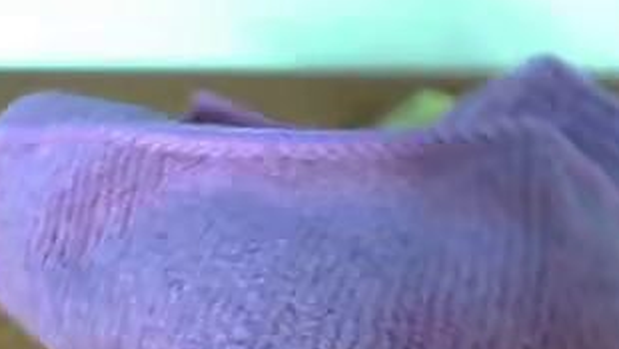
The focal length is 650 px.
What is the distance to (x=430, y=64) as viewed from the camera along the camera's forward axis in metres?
0.691

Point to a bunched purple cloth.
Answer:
(354, 288)

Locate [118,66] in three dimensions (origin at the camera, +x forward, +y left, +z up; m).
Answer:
(0.668, 0.194, 0.108)

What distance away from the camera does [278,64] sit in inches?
26.80

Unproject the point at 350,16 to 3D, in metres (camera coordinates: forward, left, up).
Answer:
(0.634, -0.038, 0.147)

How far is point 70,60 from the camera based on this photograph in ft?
2.174

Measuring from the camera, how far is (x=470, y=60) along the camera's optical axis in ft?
2.264

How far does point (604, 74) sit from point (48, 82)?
56.9cm

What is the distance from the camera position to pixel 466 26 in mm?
650

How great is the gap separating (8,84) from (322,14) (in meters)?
0.316

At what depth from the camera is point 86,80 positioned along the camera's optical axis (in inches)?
25.70

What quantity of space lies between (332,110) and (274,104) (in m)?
0.057

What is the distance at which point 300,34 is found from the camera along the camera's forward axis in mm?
649

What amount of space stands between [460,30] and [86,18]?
358mm

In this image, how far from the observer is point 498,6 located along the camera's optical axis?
2.079 ft
